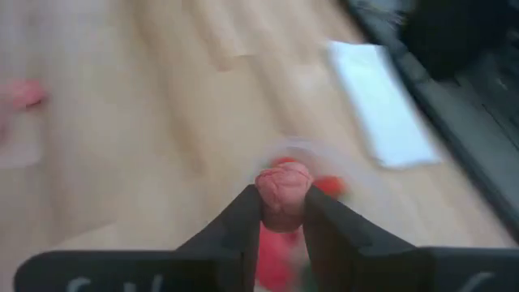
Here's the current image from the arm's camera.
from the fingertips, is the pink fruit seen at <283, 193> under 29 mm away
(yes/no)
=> yes
